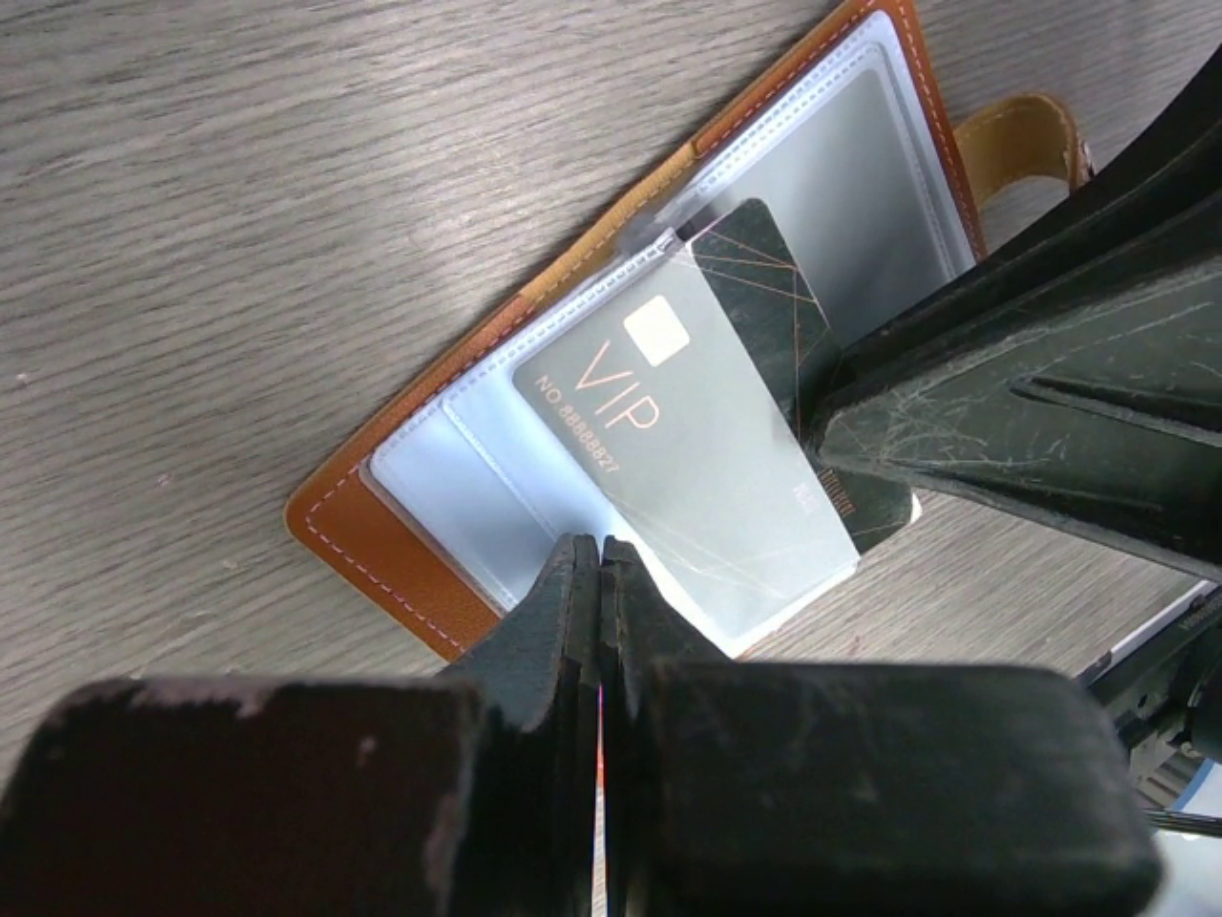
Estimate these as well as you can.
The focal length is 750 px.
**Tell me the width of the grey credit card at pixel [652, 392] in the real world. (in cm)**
3.7 centimetres

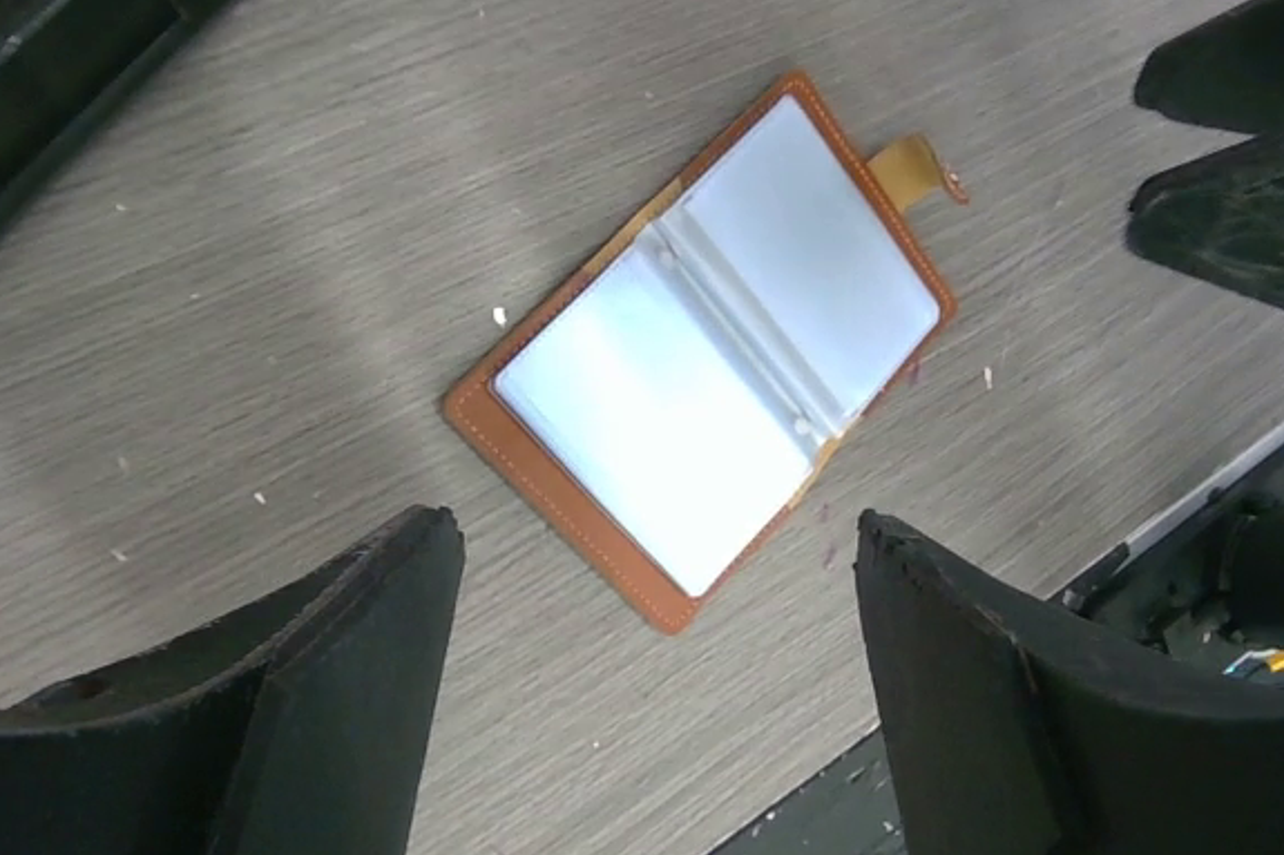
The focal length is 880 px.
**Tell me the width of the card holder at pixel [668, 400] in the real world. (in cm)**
10.0 centimetres

